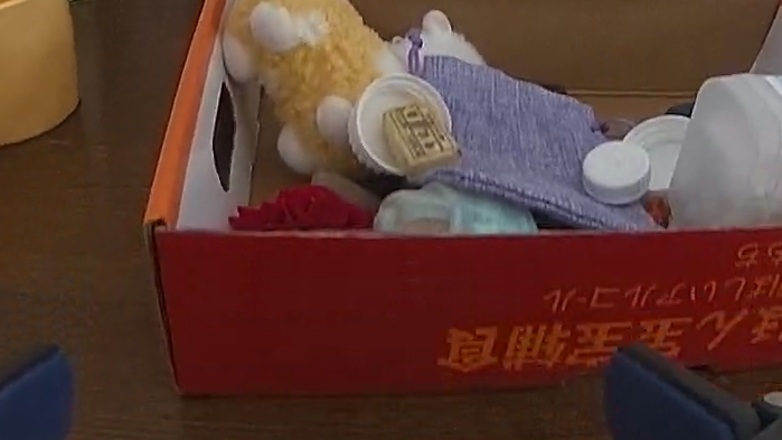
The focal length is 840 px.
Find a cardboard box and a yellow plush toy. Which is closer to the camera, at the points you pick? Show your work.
Cardboard box: at (261, 309), depth ≈ 24.8 cm
Yellow plush toy: at (298, 37), depth ≈ 35.4 cm
Comparison: 24.8 < 35.4
Answer: cardboard box
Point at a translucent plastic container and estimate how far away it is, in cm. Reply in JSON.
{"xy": [776, 148], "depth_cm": 25.9}
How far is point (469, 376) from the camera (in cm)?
26.7
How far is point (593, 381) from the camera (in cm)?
27.8
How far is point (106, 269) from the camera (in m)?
0.330
